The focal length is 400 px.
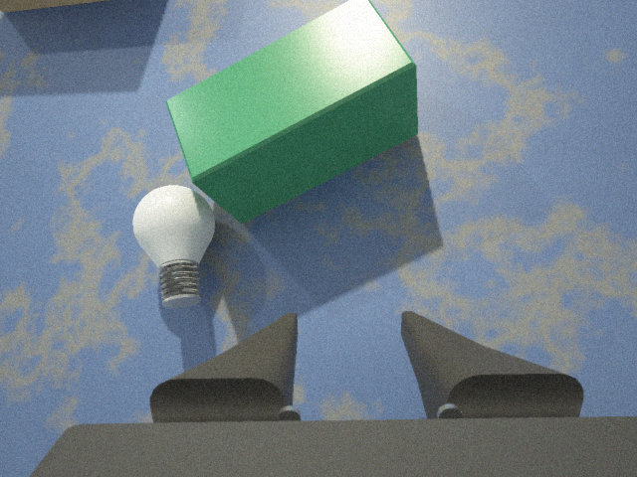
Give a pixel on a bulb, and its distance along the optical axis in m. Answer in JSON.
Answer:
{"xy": [175, 239], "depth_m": 0.172}

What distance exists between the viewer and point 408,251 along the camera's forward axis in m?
0.176

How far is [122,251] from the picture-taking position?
21.3 centimetres

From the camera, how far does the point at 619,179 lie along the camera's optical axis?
16.4cm

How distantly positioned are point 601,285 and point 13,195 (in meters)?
0.313

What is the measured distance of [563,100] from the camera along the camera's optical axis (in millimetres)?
181

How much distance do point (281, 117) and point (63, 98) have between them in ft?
0.636

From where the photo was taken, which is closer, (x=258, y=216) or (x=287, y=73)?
(x=287, y=73)

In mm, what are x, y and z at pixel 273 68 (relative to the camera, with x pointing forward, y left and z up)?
(164, 18, 70)

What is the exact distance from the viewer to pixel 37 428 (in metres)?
0.192

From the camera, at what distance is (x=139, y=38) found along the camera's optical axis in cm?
26.5

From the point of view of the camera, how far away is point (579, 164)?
0.170 m

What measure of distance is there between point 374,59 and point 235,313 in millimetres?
124

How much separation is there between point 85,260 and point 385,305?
0.532 feet

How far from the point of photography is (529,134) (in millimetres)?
180

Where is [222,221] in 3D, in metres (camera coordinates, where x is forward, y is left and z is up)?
(0.204, 0.049, 0.009)

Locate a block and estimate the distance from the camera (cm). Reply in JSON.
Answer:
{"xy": [298, 111], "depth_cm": 15.4}

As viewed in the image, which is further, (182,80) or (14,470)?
(182,80)

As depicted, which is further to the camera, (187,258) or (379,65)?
(187,258)
